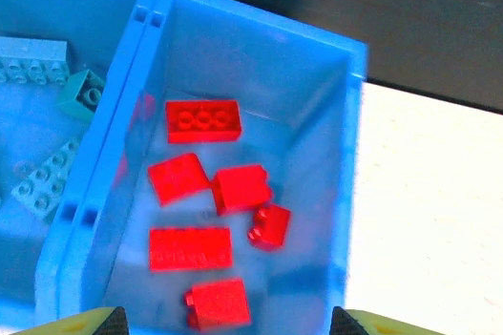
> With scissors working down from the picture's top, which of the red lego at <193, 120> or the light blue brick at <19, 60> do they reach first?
the light blue brick
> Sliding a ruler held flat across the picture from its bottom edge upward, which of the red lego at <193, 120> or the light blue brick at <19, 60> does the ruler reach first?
the red lego
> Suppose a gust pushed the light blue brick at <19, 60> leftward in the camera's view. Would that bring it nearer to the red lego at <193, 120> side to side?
no
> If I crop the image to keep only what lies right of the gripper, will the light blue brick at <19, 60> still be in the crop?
no
